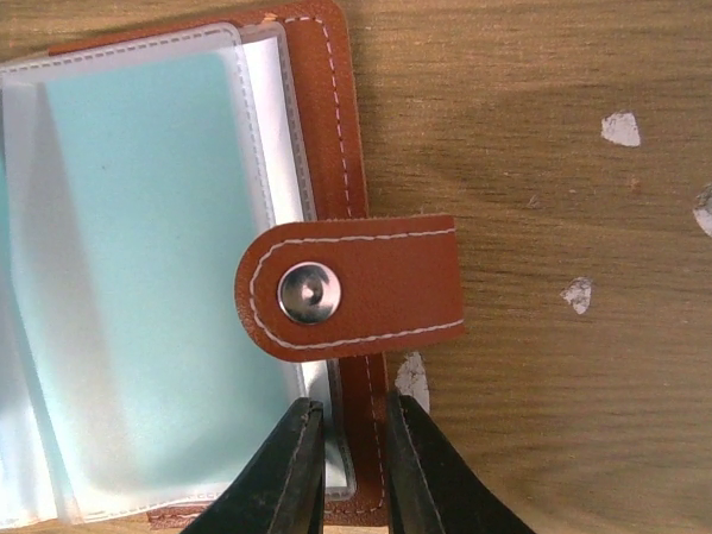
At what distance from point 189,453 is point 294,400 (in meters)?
0.026

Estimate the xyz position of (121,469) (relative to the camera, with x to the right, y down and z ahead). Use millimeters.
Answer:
(-50, 43, 98)

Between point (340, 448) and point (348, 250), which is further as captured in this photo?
point (340, 448)

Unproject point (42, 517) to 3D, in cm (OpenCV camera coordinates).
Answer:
(-7.0, 5.6, 10.2)

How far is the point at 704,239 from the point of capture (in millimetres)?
85

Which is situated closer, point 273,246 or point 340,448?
point 273,246

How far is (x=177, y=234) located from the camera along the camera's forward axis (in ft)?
0.292

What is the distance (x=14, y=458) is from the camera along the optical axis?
0.100 m

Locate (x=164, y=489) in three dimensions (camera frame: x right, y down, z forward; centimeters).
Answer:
(-4.1, 4.8, 9.9)

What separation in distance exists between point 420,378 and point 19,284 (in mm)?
84

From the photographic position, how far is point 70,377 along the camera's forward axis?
9.6 cm

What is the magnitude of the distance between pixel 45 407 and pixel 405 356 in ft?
0.253

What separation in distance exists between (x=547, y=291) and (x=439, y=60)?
0.159ft

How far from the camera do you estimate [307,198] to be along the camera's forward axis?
0.086m

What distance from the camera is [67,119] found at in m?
0.087

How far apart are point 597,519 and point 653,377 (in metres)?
0.032

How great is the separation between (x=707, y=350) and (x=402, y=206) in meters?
0.064

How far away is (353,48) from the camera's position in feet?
0.289

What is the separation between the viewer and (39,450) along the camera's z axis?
0.327 feet

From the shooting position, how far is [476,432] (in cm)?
9.6
